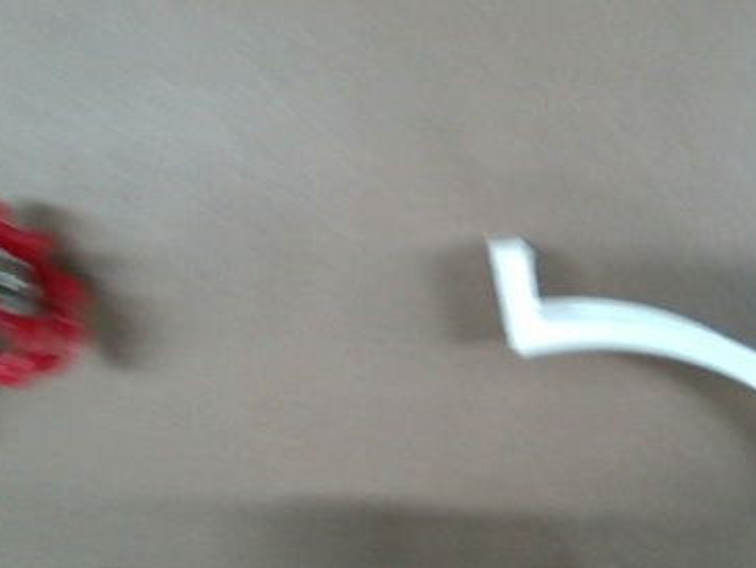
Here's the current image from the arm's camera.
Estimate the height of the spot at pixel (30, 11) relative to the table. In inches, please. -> Approx. 0.0 in
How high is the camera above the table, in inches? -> Approx. 8.4 in
